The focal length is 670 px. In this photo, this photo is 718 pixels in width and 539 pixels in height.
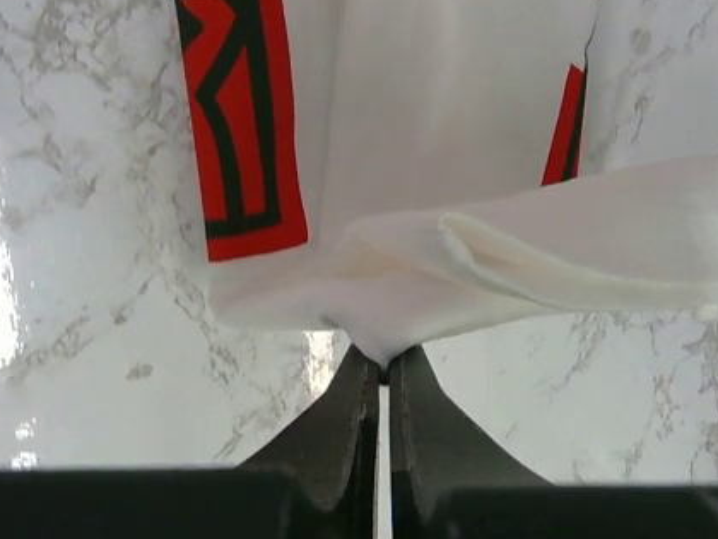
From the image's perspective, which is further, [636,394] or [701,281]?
[636,394]

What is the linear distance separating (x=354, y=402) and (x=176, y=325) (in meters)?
0.202

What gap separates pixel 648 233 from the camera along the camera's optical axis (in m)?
0.153

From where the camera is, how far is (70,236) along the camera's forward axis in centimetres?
26.8

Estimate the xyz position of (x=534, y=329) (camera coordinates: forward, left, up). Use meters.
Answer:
(0.346, -0.092, -0.031)

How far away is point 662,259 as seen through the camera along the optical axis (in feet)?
0.506

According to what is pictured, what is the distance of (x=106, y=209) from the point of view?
10.64 inches

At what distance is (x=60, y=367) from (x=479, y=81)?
0.219m

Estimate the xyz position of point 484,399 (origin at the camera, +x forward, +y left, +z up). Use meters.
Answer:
(0.346, -0.065, -0.067)

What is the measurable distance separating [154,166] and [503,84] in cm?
16.0

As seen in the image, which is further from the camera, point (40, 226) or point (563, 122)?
point (563, 122)

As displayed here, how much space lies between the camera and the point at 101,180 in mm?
267

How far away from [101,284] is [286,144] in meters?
0.094

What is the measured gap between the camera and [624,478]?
1.276ft

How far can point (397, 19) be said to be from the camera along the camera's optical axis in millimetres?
289

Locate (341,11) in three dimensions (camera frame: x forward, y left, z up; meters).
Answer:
(0.281, 0.007, 0.108)

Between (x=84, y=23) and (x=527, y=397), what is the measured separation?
269mm

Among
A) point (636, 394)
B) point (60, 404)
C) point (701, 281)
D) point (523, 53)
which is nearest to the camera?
point (701, 281)

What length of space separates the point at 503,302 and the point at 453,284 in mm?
11

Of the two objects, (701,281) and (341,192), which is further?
(341,192)

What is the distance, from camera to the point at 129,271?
0.278 m

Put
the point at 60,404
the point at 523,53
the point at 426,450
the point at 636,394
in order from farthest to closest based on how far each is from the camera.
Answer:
the point at 636,394 → the point at 523,53 → the point at 60,404 → the point at 426,450

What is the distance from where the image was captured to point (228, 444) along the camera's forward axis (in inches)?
12.10
